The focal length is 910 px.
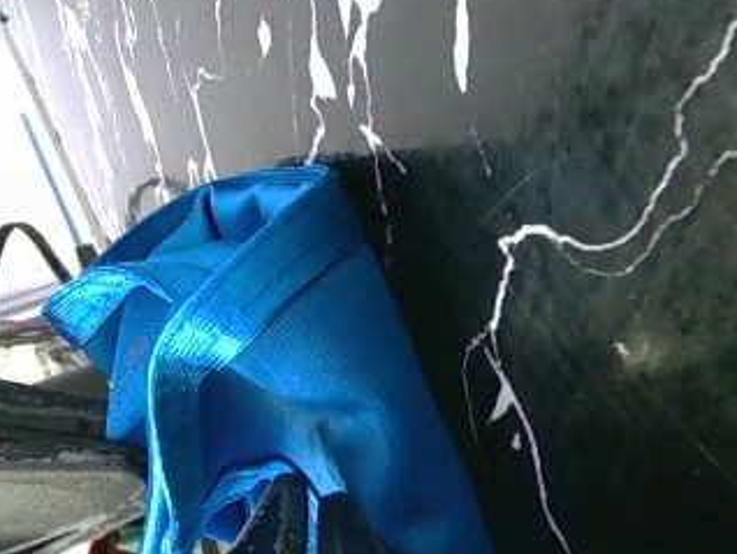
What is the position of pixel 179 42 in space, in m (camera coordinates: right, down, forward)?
(-0.039, -0.048, 0.193)

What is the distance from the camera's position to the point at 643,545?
90 millimetres

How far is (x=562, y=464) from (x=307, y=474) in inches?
1.62

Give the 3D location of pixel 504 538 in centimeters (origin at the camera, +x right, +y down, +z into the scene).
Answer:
(1.8, 3.5, 12.1)

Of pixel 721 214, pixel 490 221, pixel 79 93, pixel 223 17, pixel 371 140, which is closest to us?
pixel 721 214

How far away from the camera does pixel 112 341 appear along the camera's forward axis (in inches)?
5.84

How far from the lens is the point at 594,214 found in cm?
8.1

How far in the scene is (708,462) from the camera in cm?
7.7

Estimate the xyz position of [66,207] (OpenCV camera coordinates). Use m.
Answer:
(-0.201, -0.046, 0.601)

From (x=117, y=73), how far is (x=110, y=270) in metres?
0.152

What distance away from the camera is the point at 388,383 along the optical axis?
0.119m

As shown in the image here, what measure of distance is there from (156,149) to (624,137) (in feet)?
0.650

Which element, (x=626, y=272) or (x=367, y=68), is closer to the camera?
(x=626, y=272)

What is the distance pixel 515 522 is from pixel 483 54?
0.193ft

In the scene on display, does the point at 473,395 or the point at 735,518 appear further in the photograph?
the point at 473,395

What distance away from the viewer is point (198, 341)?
116 millimetres

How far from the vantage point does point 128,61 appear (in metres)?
0.248

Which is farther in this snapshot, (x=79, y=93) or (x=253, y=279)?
(x=79, y=93)

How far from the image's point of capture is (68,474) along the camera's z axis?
140 millimetres

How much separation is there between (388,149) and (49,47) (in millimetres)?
332

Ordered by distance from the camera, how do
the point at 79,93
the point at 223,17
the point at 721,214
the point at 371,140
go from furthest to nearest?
the point at 79,93 → the point at 223,17 → the point at 371,140 → the point at 721,214

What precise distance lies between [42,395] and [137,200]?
0.580 ft

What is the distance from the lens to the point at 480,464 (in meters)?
0.120
